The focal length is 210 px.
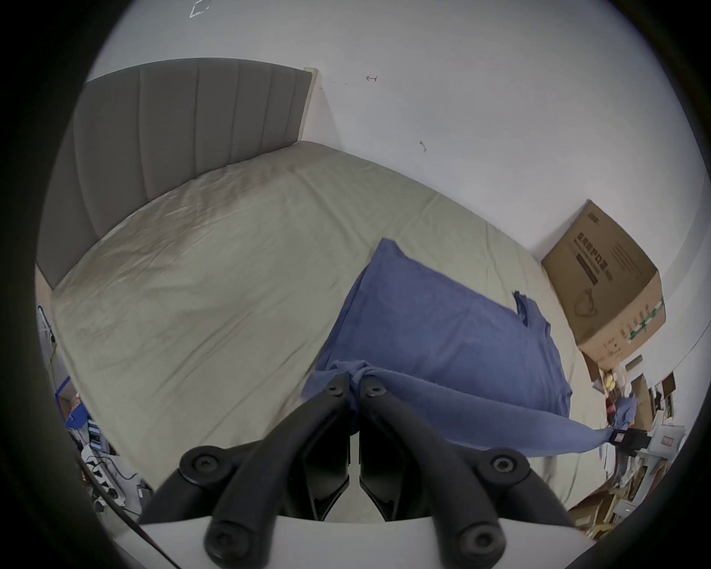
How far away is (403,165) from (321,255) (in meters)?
0.775

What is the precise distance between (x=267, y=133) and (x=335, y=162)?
0.295 m

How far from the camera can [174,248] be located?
28.5cm

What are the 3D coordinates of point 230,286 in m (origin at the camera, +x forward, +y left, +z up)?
(0.281, 0.185, -0.003)

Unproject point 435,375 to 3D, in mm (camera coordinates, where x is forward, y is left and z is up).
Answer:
(290, -122, -139)

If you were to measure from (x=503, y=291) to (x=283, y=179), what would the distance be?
70.2cm

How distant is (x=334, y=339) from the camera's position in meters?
0.282

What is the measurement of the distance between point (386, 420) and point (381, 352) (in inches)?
8.99

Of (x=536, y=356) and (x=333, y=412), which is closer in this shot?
(x=333, y=412)

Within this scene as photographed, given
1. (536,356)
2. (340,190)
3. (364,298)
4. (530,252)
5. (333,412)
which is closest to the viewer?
(333,412)

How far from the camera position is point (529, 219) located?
83.4 centimetres

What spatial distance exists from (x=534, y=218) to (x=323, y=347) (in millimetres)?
1194

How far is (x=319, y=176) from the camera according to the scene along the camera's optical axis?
0.610 metres

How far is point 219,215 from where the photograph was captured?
0.369 m

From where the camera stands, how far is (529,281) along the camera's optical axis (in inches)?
25.48

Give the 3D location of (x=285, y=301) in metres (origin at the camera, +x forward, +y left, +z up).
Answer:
(0.297, 0.101, -0.024)

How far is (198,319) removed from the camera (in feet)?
0.768

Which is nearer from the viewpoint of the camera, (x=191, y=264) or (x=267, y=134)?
(x=191, y=264)

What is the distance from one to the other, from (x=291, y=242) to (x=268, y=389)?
25.9 centimetres

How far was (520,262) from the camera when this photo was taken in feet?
2.426

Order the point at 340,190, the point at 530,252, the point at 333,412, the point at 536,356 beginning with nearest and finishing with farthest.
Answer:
the point at 333,412 < the point at 536,356 < the point at 340,190 < the point at 530,252

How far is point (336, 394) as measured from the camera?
0.085 metres

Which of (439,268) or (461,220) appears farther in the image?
(461,220)
